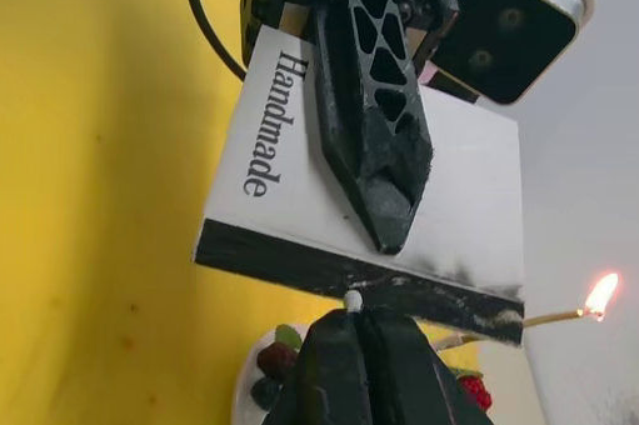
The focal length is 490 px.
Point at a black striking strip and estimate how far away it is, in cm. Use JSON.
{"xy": [229, 248], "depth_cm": 10.6}
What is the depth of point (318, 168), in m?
0.118
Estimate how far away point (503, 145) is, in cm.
14.0
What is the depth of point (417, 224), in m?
0.118
